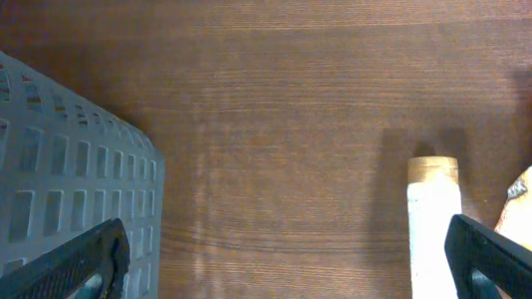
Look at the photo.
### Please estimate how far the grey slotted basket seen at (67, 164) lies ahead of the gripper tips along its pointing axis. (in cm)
11.2 centimetres

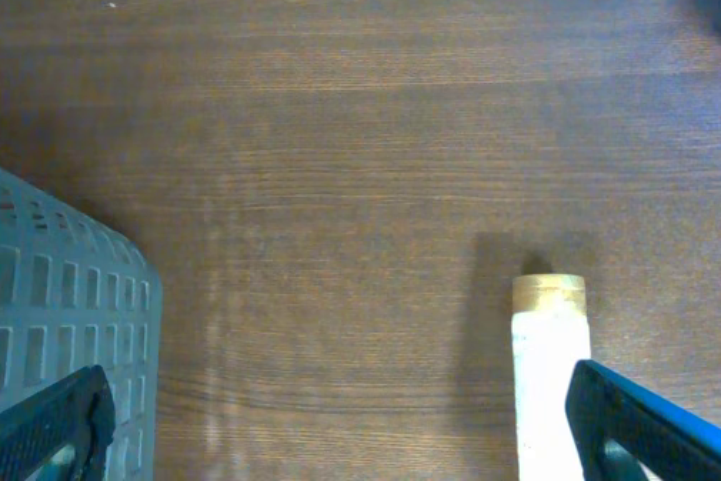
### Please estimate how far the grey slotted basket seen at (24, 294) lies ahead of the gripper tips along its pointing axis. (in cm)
11.2 centimetres

